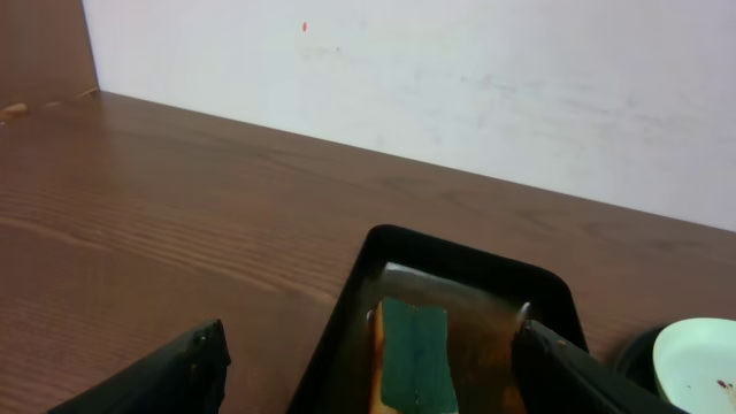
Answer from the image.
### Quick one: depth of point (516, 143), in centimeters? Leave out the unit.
56.2

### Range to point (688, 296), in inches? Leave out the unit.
16.6

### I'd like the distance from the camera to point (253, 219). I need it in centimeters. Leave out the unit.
40.3

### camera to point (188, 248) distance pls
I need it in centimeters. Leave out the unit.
34.6

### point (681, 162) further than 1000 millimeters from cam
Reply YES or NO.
NO

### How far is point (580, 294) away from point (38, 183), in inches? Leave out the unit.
23.0

